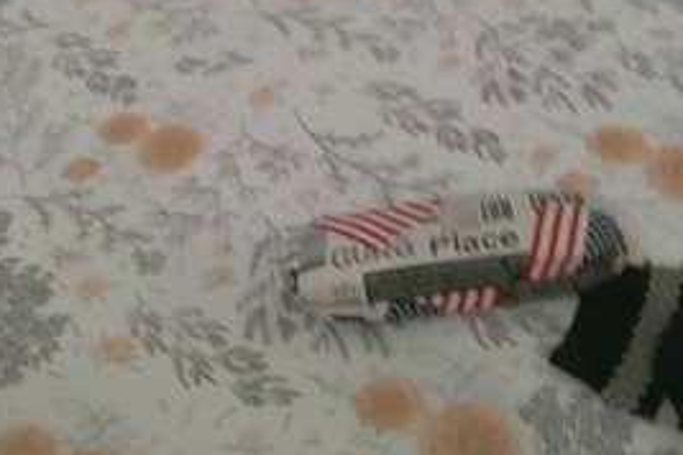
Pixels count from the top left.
Query: Looking at the flag-printed packet, how wide is it? (Unit: inches)
Result: 2.3 in
Query: What's the biggest dimension of the flag-printed packet? (Unit: inches)
Result: 6.3 in
Query: depth from camera for the flag-printed packet
(Unit: inches)
Result: 18.6 in
